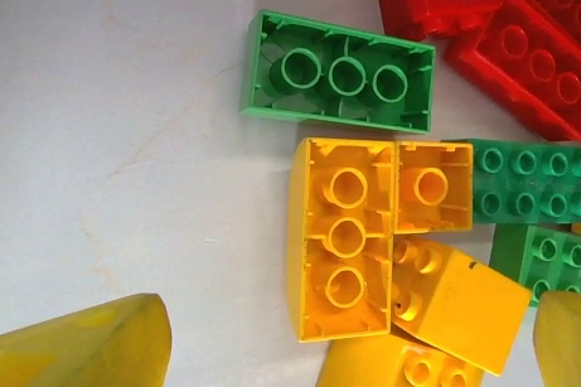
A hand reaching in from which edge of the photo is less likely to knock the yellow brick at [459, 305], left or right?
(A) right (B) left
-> B
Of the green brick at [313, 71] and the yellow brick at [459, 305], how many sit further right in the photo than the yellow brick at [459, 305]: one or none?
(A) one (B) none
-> B
